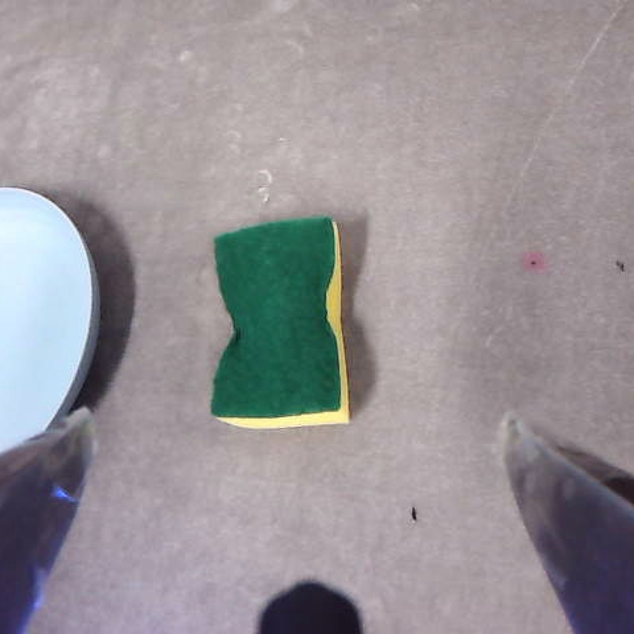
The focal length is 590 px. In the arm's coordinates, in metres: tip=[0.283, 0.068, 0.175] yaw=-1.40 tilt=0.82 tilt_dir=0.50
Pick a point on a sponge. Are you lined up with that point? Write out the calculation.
Sponge: at (280, 377)
Spot straight below the gripper: (410, 500)
Error right in the image ≈ -0.055 m
Error up in the image ≈ 0.054 m
Image right, in the arm's axes = (cos(yaw), sin(yaw)) = (cos(-1.40), sin(-1.40)) = (0.170, -0.985)
Image up, in the arm's axes = (-sin(yaw), cos(yaw)) = (0.985, 0.170)
Move = error right × image right + error up × image up = -0.055 × (0.170, -0.985) + 0.054 × (0.985, 0.170) = (0.044, 0.063) m
New position = tip + move = (0.283, 0.068) + (0.044, 0.063) = (0.327, 0.131) m
Length of the move = √(0.044² + 0.063²) = 0.077 m
Lined up (within 0.02 m)? 0.077 ≥ 0.02, so no
